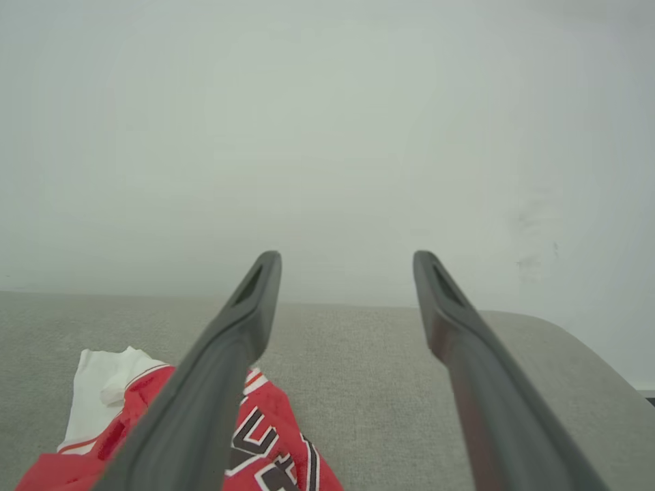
Could you estimate how far the garment at pixel (275, 436) is from the camera? approximately 8.9 inches
In the actual world, the spot at pixel (99, 270) is how far from the garment at pixel (275, 436)? approximately 26.2 inches
How far is the spot at pixel (550, 286) from me, looking through this camera? approximately 25.7 inches
Please tell me whether the spot at pixel (596, 350) or the spot at pixel (467, 138) is farther from the camera. the spot at pixel (596, 350)
What distance is there between the spot at pixel (596, 350) and the spot at pixel (467, 138)? approximately 21.8 inches
